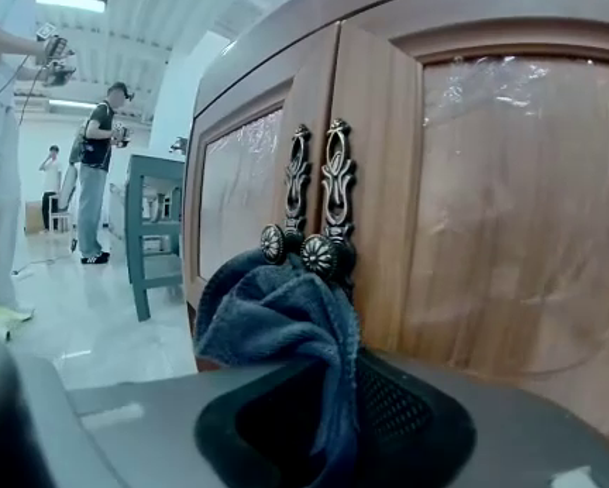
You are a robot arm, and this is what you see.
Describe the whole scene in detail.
A wooden cabinet with two doors and ornate metal handles fills much of the view, with a dark blue cloth bunched up just below its knobs. A dark gripper part and a grey surface are at the bottom of the frame. On the left, several people stand in a bright room with a shiny white floor, near a grey-green piece of furniture.
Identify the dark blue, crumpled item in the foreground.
It is a piece of fabric that looks like a towel or cloth.
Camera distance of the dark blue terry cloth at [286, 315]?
10.3 cm
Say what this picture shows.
A close-up view of a wooden cabinet with ornate handles and a blue cloth in front of it, with people standing in a bright room behind.
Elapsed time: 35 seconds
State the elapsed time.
35 seconds
